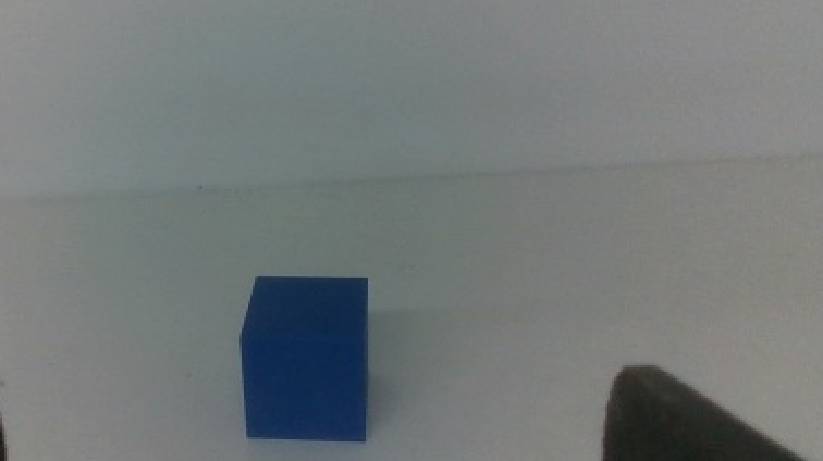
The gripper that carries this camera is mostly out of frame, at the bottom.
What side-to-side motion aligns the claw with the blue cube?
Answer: 0.010 m to the right, more or less.
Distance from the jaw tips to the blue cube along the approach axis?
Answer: Still 0.246 m.
